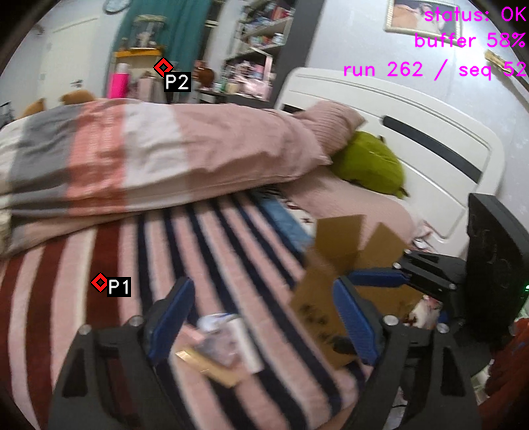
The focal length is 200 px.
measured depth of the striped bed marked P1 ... 27 cm
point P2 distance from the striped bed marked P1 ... 268 cm
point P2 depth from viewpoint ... 172 cm
